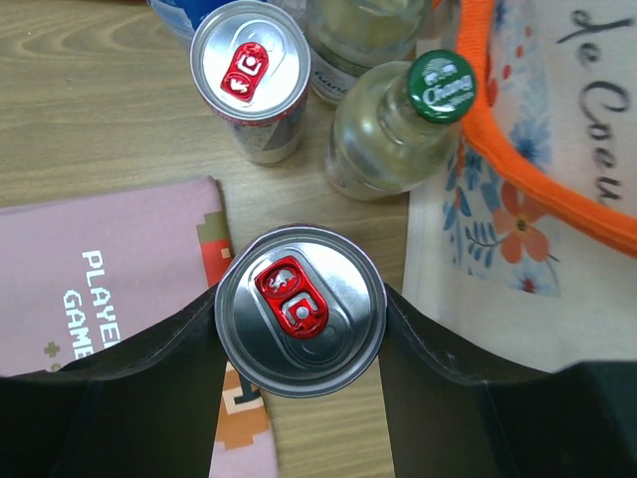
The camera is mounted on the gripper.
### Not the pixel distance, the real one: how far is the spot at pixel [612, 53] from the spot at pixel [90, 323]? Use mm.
326 mm

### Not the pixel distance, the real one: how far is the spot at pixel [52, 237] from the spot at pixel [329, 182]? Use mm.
206 mm

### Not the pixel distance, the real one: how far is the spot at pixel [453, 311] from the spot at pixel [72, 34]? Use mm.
346 mm

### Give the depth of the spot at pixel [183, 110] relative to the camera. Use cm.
30 cm

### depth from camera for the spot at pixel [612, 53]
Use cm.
12 cm

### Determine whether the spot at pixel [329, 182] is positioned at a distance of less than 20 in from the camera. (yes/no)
Yes

